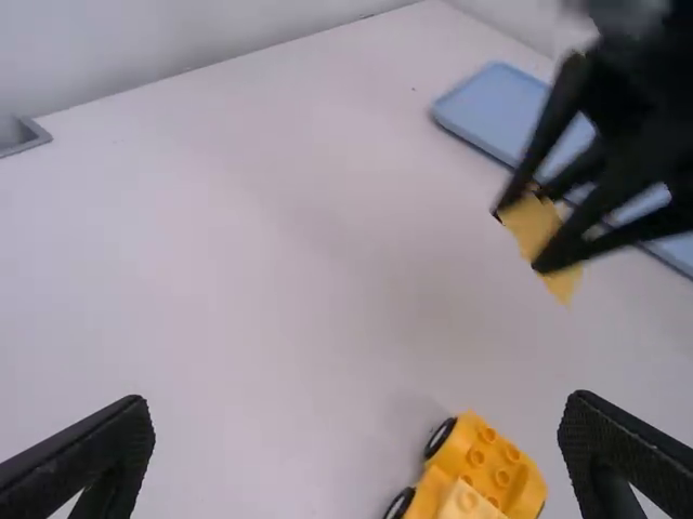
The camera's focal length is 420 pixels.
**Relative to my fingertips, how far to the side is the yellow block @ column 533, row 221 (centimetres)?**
The left/right gap between the gripper fingers and the yellow block @ column 533, row 221 measures 8.2 cm right.

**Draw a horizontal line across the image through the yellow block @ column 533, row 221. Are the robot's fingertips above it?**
No.

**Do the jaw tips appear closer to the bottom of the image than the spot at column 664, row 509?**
No.

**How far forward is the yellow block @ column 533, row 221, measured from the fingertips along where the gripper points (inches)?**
The yellow block @ column 533, row 221 lies ahead of the gripper tips, along the gripper axis, by 4.5 in.

